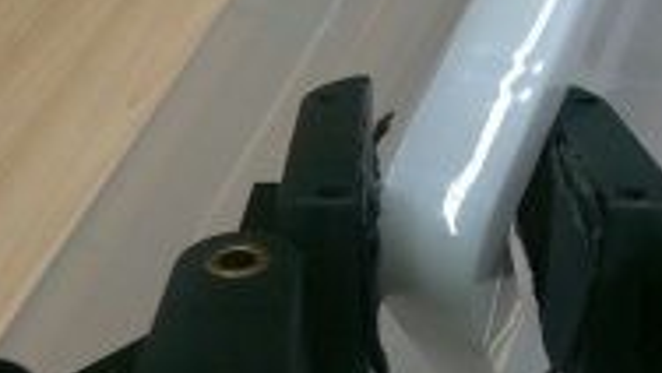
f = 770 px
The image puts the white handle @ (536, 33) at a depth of 10cm.
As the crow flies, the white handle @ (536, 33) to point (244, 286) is 5cm.
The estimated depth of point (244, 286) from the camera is 7cm.
